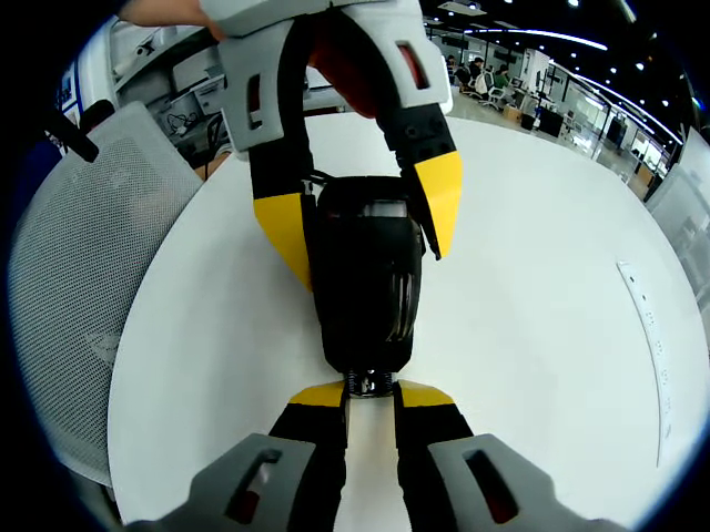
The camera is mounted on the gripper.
Looking through the camera, the small metal hook at x=371, y=381 is about 10.5 centimeters away.
Of pixel x=184, y=162 and pixel x=241, y=323, the one nearer the lens is pixel x=241, y=323.
From the lens, pixel x=452, y=166 is about 8.8 centimeters away.
The camera's distance to pixel x=269, y=447 comes out to 5.2 centimeters.
Of pixel x=378, y=130 and pixel x=227, y=372, the one sitting further away is pixel x=378, y=130.
The estimated depth of pixel x=196, y=313 from the camera is 15.3 centimeters.
The distance from pixel x=452, y=166 to the small metal hook at x=371, y=381 is 10.5 centimeters.
A straight line from pixel x=184, y=162 to pixel x=227, y=372 would be 32.5 centimeters long.
